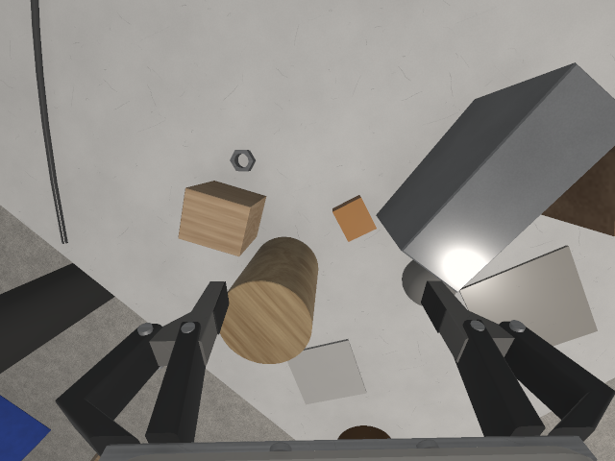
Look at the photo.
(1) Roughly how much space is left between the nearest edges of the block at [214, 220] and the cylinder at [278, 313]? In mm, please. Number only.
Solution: 9
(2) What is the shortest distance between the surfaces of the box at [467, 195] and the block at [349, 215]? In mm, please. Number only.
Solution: 4
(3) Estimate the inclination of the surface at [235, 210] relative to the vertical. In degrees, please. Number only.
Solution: 90
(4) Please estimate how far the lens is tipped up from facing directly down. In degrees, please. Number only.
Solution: 17
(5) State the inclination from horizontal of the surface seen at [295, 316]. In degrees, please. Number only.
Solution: 0
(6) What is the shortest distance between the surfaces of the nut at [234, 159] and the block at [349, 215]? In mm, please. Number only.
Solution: 73
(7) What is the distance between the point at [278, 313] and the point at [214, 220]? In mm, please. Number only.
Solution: 76
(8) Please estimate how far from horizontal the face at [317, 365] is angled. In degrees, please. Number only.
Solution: 0
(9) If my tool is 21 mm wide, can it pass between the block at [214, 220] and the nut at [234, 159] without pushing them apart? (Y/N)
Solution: N
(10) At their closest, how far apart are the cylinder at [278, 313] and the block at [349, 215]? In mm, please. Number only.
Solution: 32
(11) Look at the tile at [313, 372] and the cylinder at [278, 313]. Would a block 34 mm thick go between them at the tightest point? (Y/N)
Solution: Y
